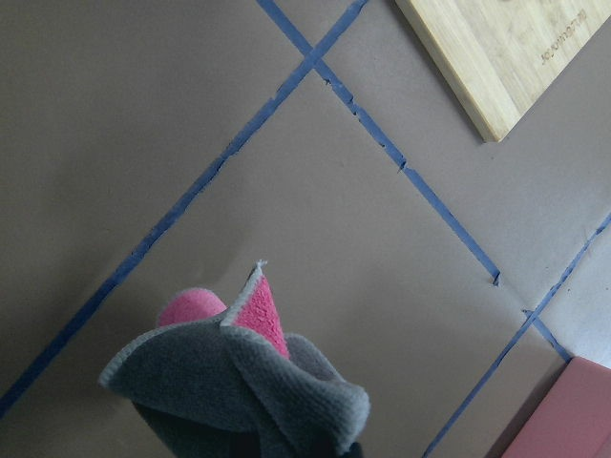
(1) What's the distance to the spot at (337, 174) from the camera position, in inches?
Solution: 15.1
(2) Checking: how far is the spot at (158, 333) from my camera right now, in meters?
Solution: 0.220
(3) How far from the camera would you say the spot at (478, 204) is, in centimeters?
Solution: 45.1
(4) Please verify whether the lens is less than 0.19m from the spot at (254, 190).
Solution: No
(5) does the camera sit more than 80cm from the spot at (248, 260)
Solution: No
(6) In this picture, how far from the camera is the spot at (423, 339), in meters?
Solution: 0.465
